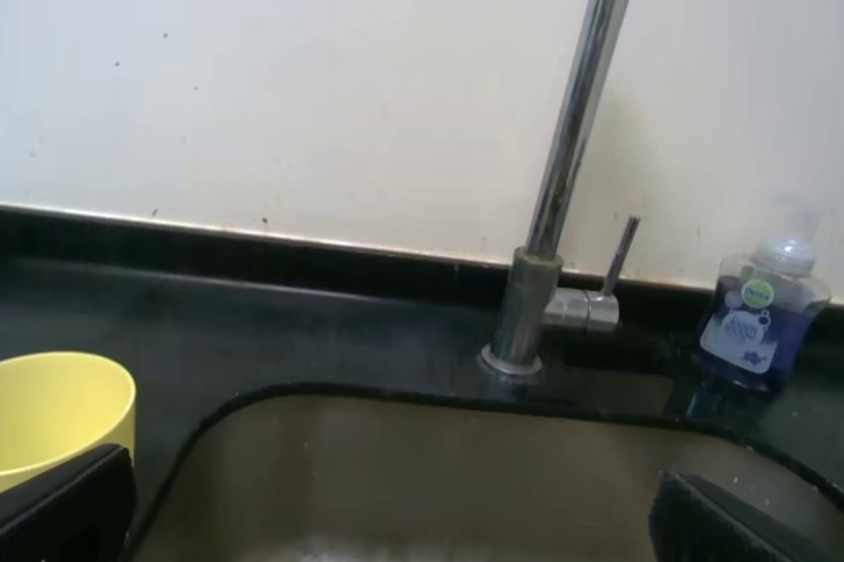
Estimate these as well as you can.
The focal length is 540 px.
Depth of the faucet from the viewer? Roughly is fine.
Around 16in.
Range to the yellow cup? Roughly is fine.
Around 10in.
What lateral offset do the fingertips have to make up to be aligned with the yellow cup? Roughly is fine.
Left by 7in.
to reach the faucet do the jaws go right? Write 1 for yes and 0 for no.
1
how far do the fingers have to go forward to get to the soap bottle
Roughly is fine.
Around 12in.
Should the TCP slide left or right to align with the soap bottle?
Right.
